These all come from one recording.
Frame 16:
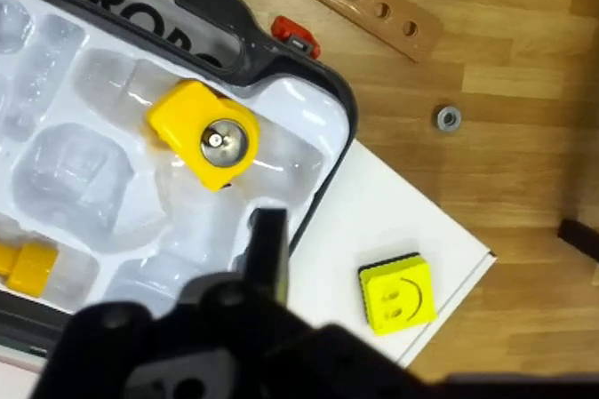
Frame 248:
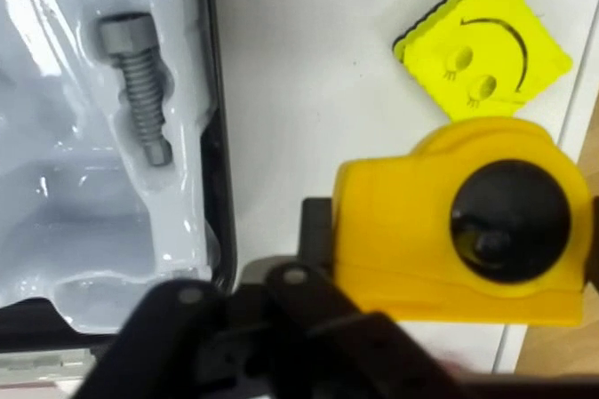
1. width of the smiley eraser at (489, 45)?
About 1.9 inches.
